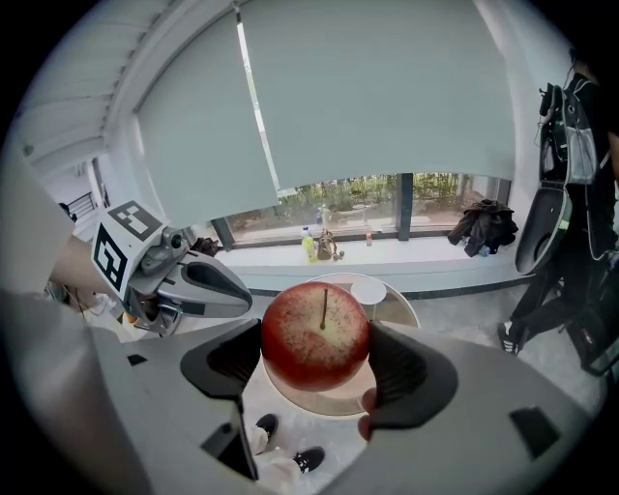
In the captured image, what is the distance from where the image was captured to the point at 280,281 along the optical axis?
123.2 cm

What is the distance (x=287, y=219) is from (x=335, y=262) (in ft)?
2.102

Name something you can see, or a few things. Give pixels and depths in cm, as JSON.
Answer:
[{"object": "red apple", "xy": [316, 334], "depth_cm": 9.2}]

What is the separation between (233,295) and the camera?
0.157 m

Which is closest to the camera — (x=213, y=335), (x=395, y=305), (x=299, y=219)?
(x=213, y=335)

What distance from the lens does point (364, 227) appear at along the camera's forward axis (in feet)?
3.977

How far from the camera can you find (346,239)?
1.208 m

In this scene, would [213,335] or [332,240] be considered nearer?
[213,335]

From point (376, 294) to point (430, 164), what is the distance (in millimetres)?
855

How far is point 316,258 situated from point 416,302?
887 millimetres

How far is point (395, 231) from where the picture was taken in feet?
3.551

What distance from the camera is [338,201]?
3.798 ft

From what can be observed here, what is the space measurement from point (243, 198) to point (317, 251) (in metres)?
0.762

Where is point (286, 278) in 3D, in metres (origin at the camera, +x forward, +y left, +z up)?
(1.191, 0.204, -0.260)

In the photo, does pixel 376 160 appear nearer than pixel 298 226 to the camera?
Yes

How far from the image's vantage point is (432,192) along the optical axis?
91.2 centimetres

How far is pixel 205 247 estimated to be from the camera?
1483 mm

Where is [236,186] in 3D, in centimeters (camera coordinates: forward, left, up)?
(107.5, 61.6, 50.9)
